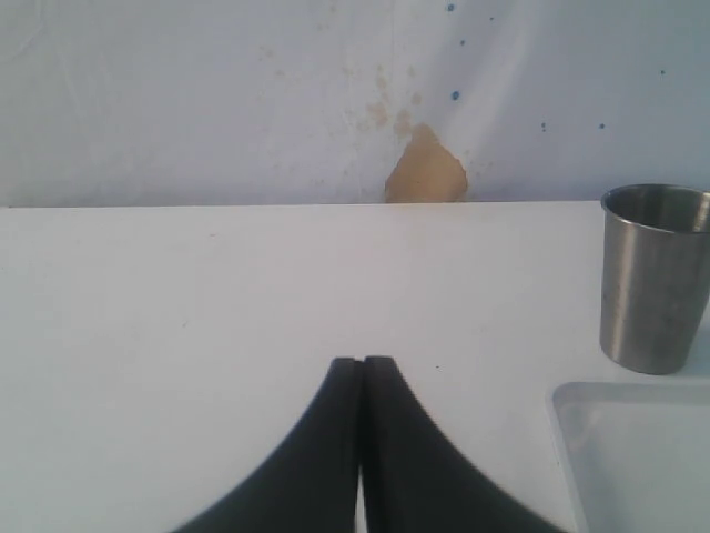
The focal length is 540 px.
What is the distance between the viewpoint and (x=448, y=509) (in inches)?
2.53

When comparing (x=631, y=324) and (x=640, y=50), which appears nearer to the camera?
(x=631, y=324)

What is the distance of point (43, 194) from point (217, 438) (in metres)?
0.584

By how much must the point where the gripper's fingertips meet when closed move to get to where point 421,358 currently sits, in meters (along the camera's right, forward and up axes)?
(0.053, 0.321, -0.062)

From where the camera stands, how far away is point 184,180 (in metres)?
0.770

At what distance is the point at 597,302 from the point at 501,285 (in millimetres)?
86

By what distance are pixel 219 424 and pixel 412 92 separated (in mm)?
480

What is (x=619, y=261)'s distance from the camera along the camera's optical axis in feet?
1.265

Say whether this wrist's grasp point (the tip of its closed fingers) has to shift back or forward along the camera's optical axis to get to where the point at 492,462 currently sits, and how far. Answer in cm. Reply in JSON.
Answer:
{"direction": "forward", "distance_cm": 22.4}

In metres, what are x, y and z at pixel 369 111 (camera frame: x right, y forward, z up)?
(0.022, 0.713, 0.170)

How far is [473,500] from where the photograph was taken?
0.067 meters

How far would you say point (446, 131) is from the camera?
718 millimetres

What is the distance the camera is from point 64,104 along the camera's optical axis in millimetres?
730

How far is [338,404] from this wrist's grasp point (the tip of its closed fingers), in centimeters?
2.8

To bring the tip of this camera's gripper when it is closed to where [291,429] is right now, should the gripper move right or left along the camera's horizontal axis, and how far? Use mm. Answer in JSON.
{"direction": "left", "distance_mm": 44}

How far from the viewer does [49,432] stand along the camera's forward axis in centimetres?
38.1

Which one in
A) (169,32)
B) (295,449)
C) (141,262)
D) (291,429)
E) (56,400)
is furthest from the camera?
(169,32)

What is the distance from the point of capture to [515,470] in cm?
33.8

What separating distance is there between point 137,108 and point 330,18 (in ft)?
0.922

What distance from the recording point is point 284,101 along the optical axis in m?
0.714

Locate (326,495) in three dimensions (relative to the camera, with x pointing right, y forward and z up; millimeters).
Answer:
(-3, 67, -31)

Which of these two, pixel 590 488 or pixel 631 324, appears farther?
pixel 631 324

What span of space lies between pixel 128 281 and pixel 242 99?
283 millimetres

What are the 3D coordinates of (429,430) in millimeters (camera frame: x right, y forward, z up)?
(12, 86, -29)

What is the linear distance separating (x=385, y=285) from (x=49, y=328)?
31.3 centimetres

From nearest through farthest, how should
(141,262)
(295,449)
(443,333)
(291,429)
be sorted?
1. (295,449)
2. (291,429)
3. (443,333)
4. (141,262)

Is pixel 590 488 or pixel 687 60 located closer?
pixel 590 488
